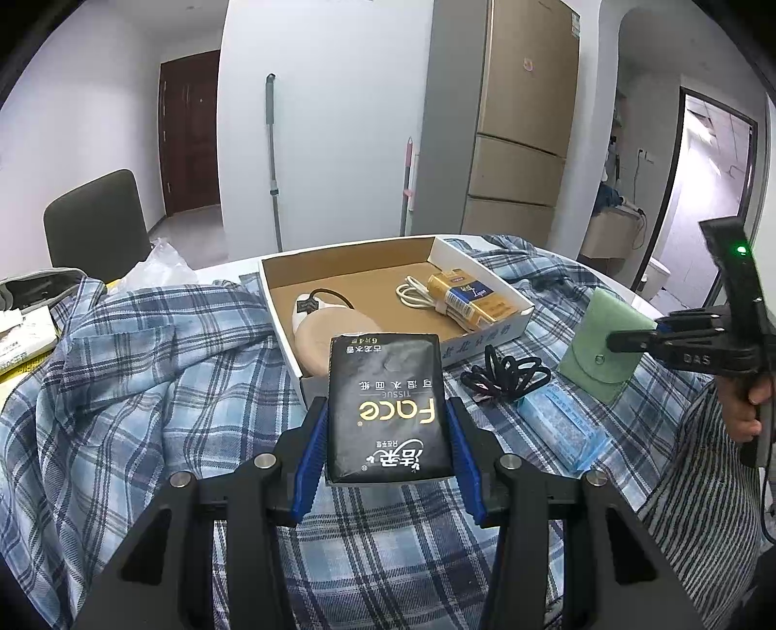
spatial distance the black tissue pack at pixel 386,390 to the cardboard box at pixel 367,272:
27.7 cm.
estimated width of the black tissue pack at pixel 386,390:
4.4 cm.
